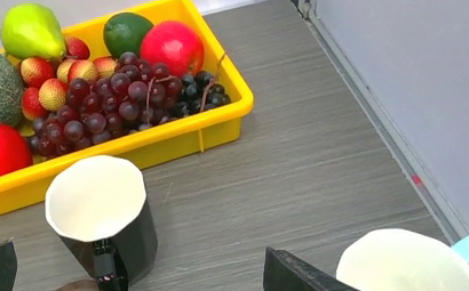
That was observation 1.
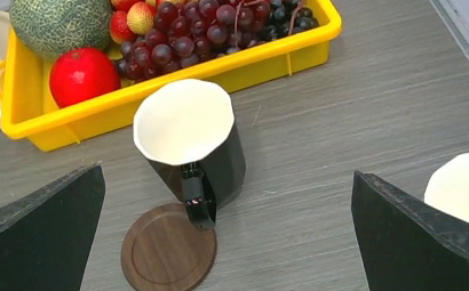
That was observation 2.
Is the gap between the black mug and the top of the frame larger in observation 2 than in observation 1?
No

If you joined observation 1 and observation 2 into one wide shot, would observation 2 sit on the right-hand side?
No

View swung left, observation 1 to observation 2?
Yes

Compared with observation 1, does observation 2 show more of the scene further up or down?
Down

